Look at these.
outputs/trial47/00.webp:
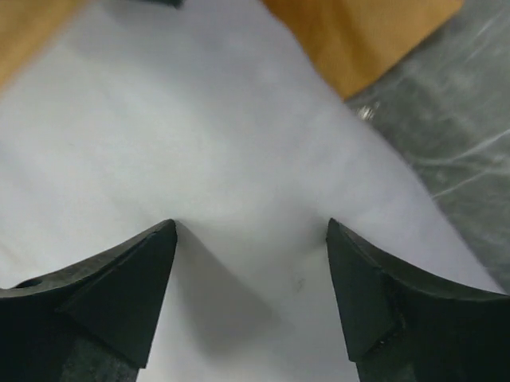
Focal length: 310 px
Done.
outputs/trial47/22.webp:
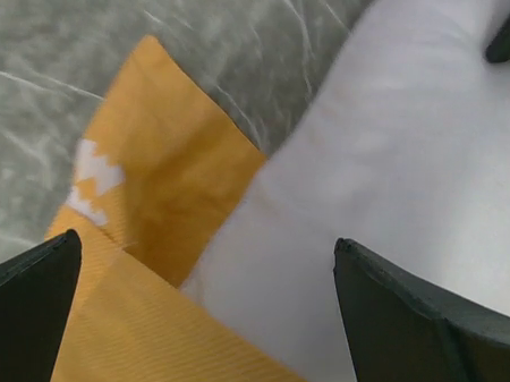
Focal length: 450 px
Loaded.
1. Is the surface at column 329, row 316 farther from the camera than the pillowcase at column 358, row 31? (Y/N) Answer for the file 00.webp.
N
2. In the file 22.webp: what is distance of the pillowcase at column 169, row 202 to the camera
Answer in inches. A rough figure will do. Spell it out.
eleven inches
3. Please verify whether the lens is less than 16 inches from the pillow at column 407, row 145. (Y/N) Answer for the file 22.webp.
Y
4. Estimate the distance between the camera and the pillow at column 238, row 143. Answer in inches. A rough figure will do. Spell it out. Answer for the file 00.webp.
six inches
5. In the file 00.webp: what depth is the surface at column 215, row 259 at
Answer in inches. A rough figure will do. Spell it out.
six inches
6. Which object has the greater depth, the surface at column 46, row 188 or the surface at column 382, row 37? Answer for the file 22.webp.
the surface at column 46, row 188
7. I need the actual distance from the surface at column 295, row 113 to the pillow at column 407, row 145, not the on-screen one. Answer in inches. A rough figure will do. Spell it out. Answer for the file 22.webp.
five inches
